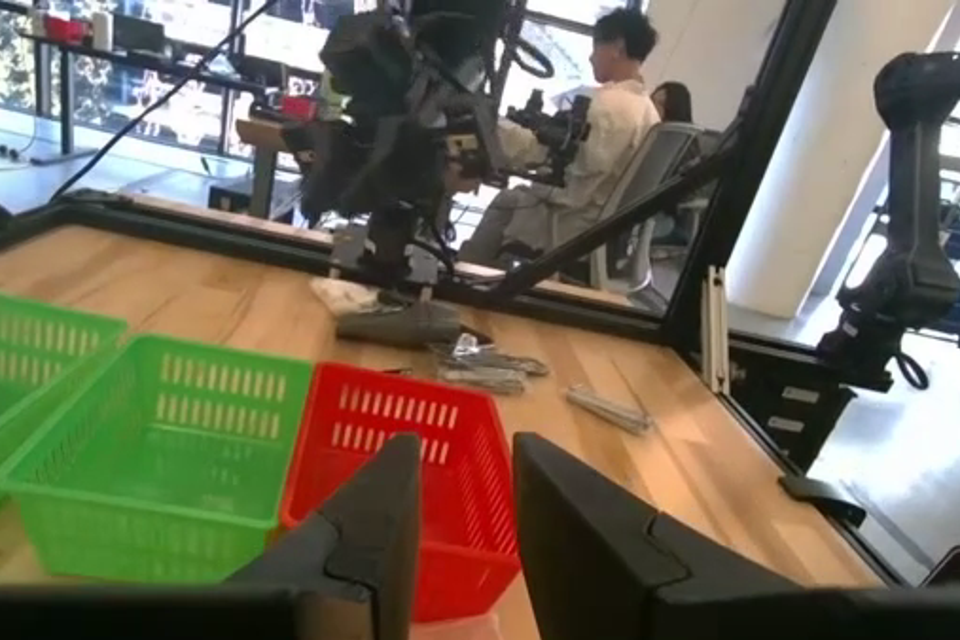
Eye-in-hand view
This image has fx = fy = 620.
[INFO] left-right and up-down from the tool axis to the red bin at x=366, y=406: left 2 inches and down 4 inches
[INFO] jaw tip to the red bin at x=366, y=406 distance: 11 inches
